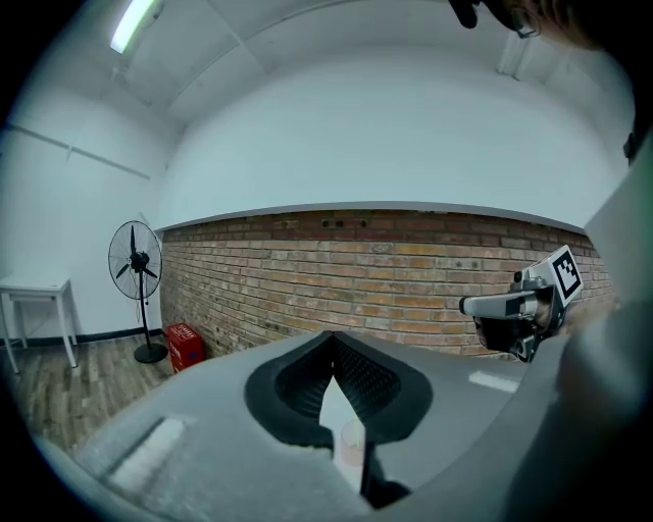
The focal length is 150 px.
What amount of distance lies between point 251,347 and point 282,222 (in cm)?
81.6

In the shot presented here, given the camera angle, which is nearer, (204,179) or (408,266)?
(408,266)

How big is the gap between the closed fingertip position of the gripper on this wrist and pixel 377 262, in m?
0.614

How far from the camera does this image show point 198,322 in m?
1.069

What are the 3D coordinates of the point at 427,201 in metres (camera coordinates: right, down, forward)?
(0.379, -0.220, 0.507)

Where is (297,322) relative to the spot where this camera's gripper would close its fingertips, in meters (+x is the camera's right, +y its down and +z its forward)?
(-0.166, 0.285, 0.664)

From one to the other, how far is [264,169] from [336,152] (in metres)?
0.404

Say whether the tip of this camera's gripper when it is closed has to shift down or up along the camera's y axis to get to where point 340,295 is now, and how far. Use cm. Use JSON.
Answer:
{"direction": "down", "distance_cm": 11.9}

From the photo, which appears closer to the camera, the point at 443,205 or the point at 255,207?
the point at 443,205

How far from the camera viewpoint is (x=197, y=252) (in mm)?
1117

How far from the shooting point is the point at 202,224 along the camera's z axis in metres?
1.117

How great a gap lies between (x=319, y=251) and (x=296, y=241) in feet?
0.483

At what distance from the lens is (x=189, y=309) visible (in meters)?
1.130

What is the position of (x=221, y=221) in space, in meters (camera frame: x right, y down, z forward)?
(-0.804, -0.286, 1.026)

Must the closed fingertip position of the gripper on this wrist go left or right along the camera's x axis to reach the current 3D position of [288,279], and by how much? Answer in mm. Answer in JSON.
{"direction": "left", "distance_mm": 218}

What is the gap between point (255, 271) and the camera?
0.883m

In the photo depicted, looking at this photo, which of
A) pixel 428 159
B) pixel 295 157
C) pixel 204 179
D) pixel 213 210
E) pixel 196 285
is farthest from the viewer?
pixel 196 285

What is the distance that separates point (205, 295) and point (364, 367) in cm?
141.6

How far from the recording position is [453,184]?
47.5 centimetres

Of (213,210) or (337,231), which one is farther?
(213,210)

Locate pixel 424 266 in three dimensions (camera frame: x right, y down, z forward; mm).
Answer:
(433, 33, 617)

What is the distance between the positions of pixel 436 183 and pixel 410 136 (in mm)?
260

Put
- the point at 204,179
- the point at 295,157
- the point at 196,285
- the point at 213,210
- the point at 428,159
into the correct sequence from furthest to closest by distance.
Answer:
1. the point at 196,285
2. the point at 204,179
3. the point at 213,210
4. the point at 295,157
5. the point at 428,159

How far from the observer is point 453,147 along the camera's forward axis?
1.548ft

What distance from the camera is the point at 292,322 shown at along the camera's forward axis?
78.2cm

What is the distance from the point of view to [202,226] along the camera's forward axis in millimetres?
1116

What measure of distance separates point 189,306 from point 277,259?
3.767ft
